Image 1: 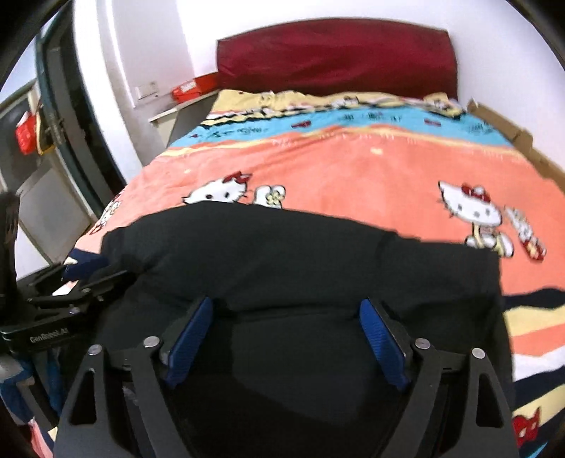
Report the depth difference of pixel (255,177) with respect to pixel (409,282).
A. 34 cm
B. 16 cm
A

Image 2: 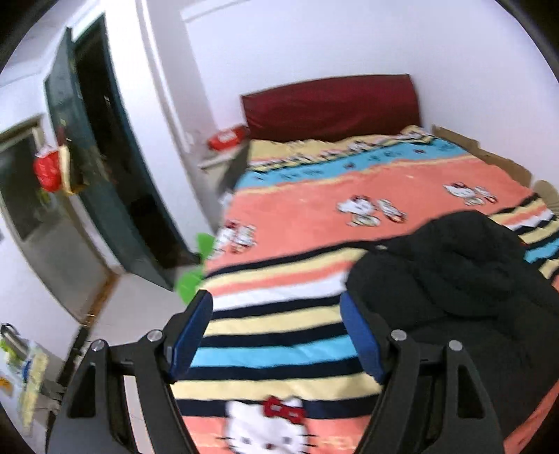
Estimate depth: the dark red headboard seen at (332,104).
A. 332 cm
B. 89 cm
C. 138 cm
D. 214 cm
C

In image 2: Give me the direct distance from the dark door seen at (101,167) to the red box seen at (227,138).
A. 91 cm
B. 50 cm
A

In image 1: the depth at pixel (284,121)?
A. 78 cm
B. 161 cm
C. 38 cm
A

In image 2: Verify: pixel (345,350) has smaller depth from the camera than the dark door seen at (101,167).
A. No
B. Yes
B

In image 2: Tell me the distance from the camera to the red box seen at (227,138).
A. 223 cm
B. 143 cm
B

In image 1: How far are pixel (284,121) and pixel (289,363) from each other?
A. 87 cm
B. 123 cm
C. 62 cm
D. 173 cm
A

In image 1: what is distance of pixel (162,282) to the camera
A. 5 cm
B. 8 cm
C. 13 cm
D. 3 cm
C

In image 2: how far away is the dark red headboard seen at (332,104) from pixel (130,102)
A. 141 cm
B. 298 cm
A

